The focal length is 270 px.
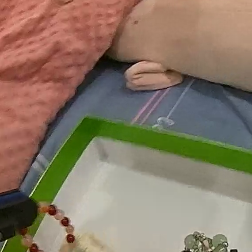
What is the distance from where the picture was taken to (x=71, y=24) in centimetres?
41.6

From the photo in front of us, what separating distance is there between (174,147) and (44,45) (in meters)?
0.271

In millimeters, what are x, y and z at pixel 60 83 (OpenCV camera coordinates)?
(-109, -71, 437)

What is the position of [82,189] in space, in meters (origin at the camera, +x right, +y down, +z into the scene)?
(-0.055, 0.075, 0.332)

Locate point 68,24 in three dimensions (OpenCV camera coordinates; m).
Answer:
(-0.101, -0.165, 0.415)

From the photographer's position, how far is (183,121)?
37.1cm

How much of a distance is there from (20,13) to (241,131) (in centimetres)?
40.1

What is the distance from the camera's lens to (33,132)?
0.389 metres

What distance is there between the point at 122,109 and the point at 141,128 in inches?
5.81

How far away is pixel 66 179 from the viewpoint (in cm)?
30.6

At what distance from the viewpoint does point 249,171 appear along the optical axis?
0.781 feet

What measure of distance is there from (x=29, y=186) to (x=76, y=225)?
102mm

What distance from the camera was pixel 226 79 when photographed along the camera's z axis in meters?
0.371

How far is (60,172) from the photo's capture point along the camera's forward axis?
0.296m

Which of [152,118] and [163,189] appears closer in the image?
[163,189]

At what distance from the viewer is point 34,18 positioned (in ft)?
1.304

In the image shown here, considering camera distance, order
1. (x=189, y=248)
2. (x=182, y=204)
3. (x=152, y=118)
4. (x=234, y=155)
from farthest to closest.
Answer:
(x=152, y=118) → (x=182, y=204) → (x=234, y=155) → (x=189, y=248)

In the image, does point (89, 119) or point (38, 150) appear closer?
point (89, 119)

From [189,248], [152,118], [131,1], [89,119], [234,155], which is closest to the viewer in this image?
[189,248]

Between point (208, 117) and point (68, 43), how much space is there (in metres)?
0.244

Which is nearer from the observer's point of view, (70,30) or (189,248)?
(189,248)

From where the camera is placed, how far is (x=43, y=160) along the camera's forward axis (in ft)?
1.265

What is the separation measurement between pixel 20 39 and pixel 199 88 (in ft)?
0.971
